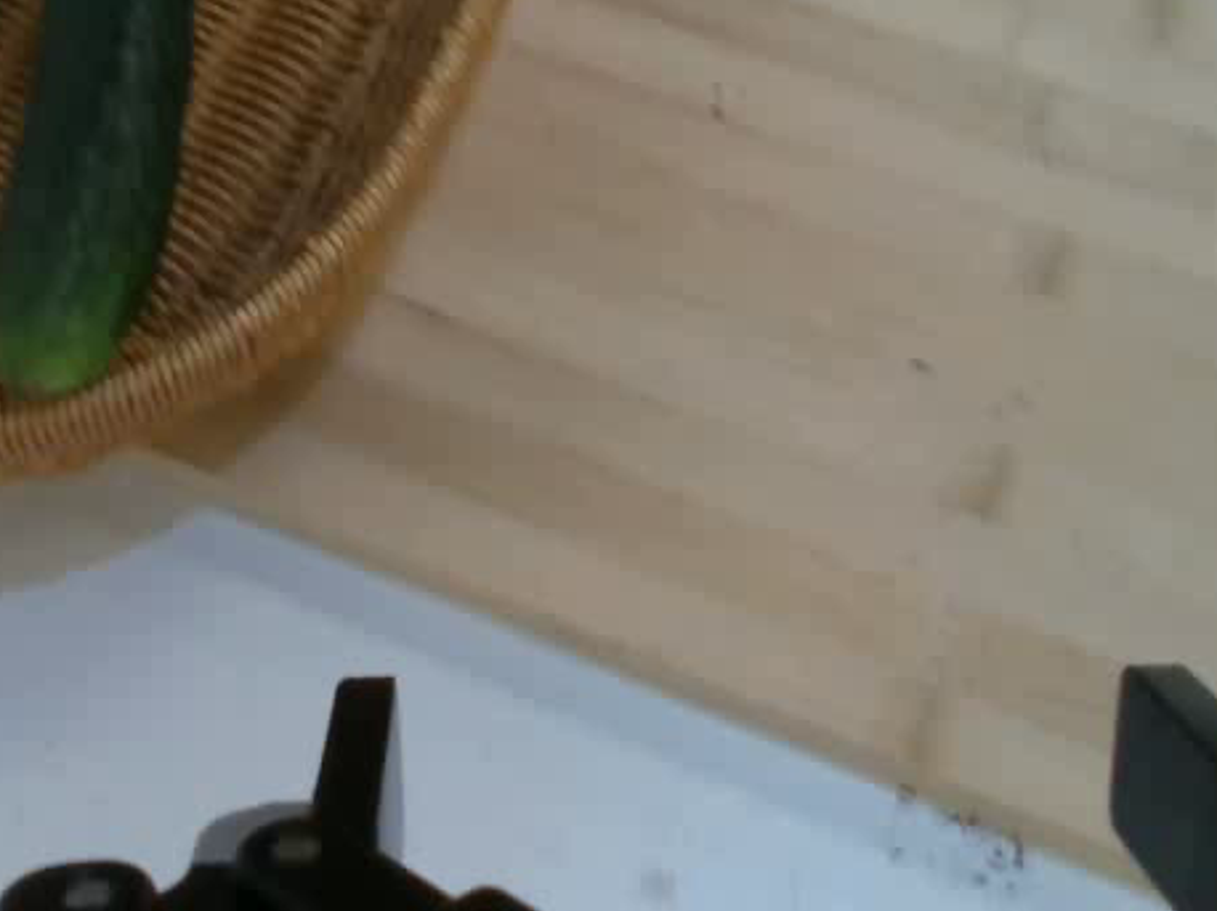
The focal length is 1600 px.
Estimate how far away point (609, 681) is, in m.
0.42
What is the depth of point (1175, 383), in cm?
44.4
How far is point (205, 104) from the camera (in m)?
0.48
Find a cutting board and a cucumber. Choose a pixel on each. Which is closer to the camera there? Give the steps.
Cutting board: pixel (817, 357), depth ≈ 45.1 cm
Cucumber: pixel (96, 158), depth ≈ 37.2 cm
Comparison: 37.2 < 45.1
Answer: cucumber
